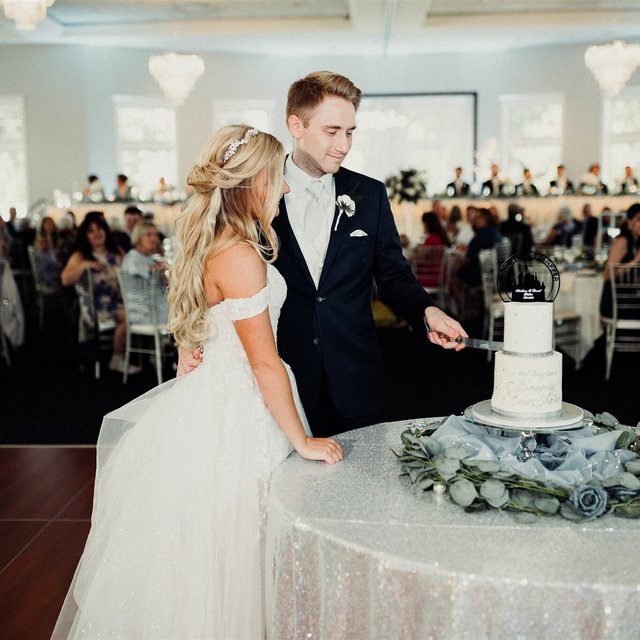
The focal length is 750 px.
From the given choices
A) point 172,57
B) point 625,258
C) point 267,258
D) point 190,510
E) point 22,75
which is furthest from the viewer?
point 22,75

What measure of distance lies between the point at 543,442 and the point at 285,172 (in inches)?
45.7

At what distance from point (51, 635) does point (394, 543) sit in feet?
5.58

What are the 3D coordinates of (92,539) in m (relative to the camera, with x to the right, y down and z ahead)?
(-0.59, 0.57, 1.94)

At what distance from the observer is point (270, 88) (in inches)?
589

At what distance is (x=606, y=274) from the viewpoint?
19.6 ft

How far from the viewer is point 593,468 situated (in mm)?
1474

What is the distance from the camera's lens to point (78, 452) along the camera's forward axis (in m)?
4.38

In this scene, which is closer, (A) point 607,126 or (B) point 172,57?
(B) point 172,57

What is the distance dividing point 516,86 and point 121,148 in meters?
7.86

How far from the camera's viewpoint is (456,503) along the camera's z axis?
1.39 metres

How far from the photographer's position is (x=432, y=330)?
1.90 meters

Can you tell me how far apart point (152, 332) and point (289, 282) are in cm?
388

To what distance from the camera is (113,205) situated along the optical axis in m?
12.4

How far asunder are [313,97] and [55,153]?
12.9 m

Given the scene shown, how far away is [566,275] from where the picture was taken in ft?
21.8

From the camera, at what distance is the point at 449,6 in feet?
39.1

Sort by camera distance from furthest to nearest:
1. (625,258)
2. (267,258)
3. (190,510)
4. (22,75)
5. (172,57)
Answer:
(22,75) → (172,57) → (625,258) → (267,258) → (190,510)

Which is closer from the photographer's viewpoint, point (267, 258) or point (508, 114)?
point (267, 258)

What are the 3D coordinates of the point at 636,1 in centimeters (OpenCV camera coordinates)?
(495, -498, 1174)

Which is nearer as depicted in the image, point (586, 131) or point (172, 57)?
point (172, 57)

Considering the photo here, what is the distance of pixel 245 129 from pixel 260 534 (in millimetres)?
951

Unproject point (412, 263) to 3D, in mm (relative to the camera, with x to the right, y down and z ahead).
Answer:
(1070, -654, 8656)
